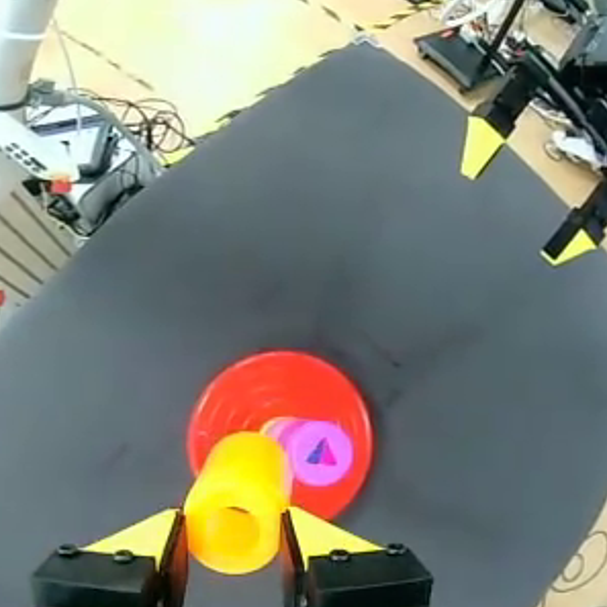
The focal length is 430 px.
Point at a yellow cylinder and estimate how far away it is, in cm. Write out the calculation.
Position in the image: (234, 509)
Opposite edges: (191, 491), (281, 513)
Span in the image = sqrt((281 - 191)^2 + (513 - 491)^2) = 93 px
Actual span ≈ 2.5 cm
Distance from the camera = focal length * actual span / span in the image = 430 * 2.5 / 93 = 11.6 cm
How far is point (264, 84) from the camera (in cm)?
130.2
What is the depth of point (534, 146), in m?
1.239
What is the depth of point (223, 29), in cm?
135.0
